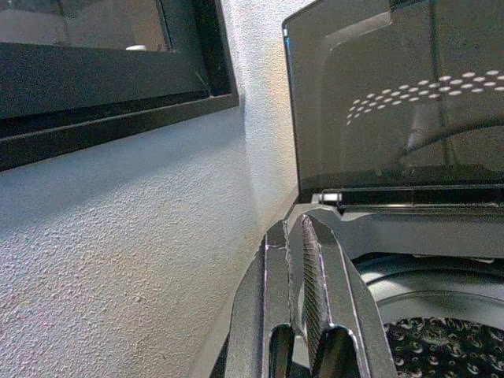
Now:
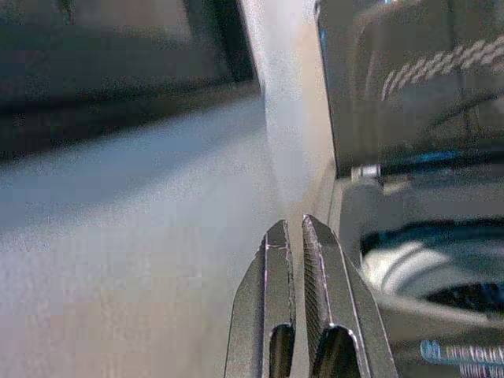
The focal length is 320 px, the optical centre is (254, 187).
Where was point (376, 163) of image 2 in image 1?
[338, 191]
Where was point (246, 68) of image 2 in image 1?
[225, 80]
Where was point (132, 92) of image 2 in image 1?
[79, 110]
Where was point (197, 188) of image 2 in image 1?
[148, 205]
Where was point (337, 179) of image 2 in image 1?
[297, 204]
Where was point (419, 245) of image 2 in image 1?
[378, 275]
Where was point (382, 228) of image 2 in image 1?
hidden
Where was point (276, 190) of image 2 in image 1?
[252, 202]
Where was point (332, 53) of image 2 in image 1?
[299, 74]
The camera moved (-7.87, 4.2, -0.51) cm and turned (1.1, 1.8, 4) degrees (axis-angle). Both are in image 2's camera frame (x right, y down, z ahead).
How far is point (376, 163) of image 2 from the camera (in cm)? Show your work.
In image 1: (338, 191)
Lens distortion: small
Without the rotation = (338, 191) rotated by (-1.1, -1.8, -4) degrees = (328, 192)
Disparity in x = 328 - 376 = -48 px
Pixels from centre = 328 - 254 = 74 px
Depth = (focal length · move right - pixels from centre · move ahead) / disparity = (320 · (-7.87) - 74 · (-0.51)) / (-48) = (-2518.4 - (-37.74)) / (-48) = -2480.66 / (-48) = 51.7 cm
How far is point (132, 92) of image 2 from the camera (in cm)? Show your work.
In image 1: (79, 110)
Lens distortion: small
Without the rotation = (79, 110) rotated by (-1.1, -1.8, -4) degrees = (62, 128)
Disparity in x = 62 - 132 = -70 px
Pixels from centre = 62 - 254 = -192 px
Depth = (focal length · move right - pixels from centre · move ahead) / disparity = (320 · (-7.87) - (-192) · (-0.51)) / (-70) = (-2518.4 - 97.92) / (-70) = -2616.32 / (-70) = 37.4 cm
